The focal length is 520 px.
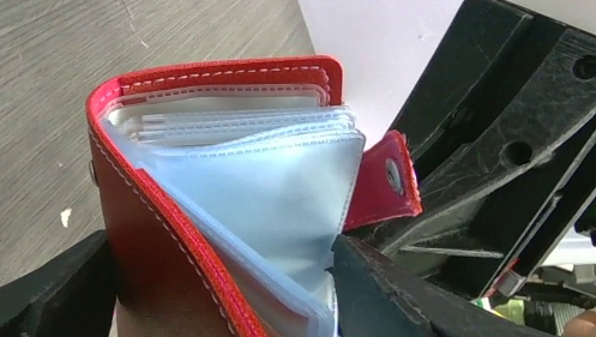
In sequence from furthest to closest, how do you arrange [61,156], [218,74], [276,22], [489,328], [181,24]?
[276,22] → [181,24] → [61,156] → [218,74] → [489,328]

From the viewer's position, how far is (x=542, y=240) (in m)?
0.20

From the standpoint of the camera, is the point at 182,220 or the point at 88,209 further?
the point at 88,209

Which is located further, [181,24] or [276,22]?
[276,22]

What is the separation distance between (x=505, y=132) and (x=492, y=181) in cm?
1.7

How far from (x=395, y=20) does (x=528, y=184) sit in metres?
0.55

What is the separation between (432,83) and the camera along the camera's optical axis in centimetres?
18.8

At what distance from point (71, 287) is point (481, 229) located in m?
0.14

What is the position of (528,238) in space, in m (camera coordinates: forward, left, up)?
(0.197, -0.082, -0.025)

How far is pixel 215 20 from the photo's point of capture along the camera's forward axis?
45.2 cm

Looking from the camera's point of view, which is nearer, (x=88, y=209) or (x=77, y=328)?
(x=77, y=328)

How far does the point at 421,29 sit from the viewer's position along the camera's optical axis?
701 millimetres

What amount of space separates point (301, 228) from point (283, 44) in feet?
1.65

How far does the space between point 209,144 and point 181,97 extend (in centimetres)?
1.5

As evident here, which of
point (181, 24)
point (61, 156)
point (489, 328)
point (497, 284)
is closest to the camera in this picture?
point (489, 328)

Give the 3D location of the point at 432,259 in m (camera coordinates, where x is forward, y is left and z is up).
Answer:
(0.191, -0.047, -0.033)

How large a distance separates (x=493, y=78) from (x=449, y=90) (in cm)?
1.5

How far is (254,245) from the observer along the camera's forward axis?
12.1 cm

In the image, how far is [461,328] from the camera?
80mm

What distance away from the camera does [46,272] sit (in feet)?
0.33

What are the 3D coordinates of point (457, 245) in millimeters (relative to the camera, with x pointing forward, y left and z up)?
(185, -54, -27)

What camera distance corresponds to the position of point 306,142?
0.404 feet

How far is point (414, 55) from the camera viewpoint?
721 mm
